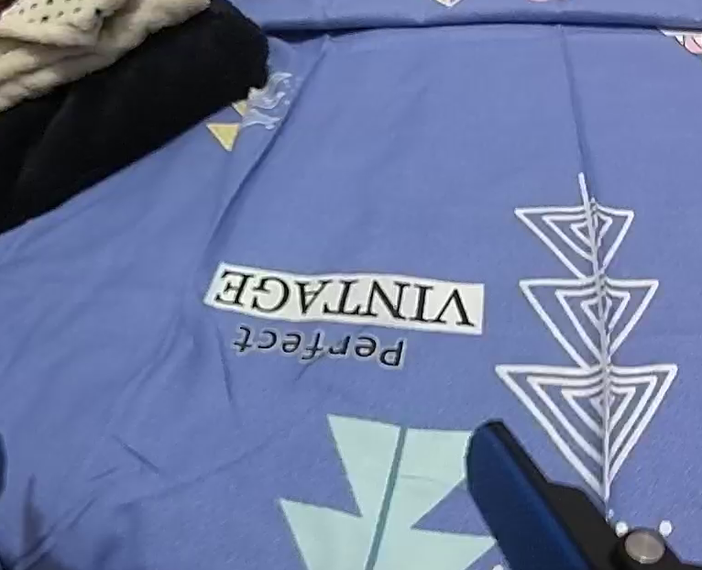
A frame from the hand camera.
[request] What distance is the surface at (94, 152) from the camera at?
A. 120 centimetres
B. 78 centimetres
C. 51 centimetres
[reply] C
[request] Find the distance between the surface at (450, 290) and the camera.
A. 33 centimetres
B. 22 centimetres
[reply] A
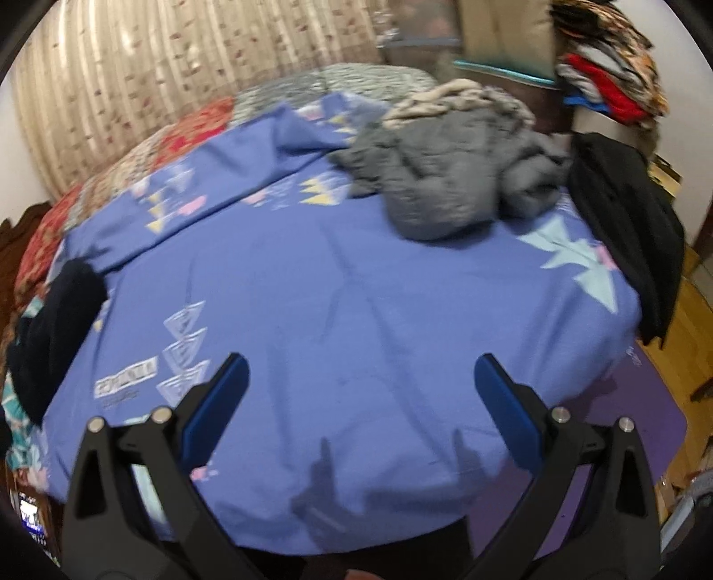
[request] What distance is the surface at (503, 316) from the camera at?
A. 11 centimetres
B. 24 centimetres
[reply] B
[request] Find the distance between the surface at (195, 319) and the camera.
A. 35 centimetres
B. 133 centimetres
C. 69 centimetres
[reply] A
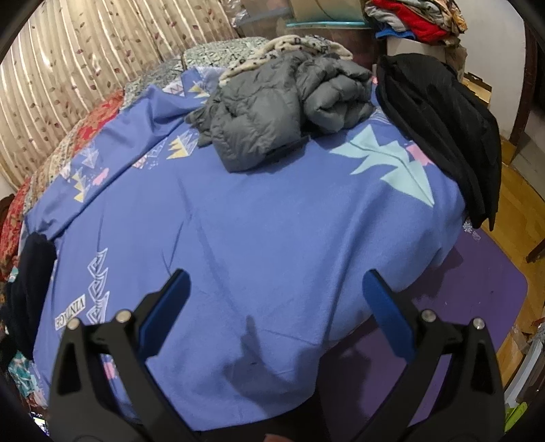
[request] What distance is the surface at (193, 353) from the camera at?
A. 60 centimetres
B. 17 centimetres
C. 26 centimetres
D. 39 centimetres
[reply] B
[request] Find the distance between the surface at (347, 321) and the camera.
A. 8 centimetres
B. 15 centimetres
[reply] B
